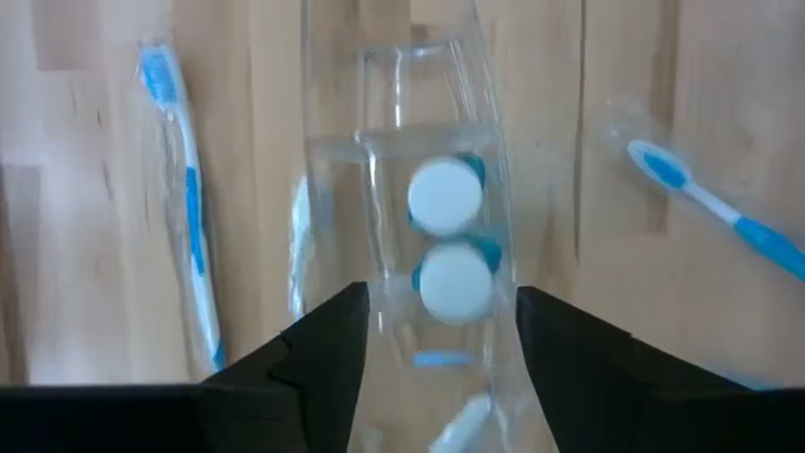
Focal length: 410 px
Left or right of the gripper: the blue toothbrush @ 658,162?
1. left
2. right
2

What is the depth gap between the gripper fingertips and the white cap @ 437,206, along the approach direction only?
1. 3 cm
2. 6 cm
2

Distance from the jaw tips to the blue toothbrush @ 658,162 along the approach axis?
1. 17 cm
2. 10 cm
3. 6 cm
2

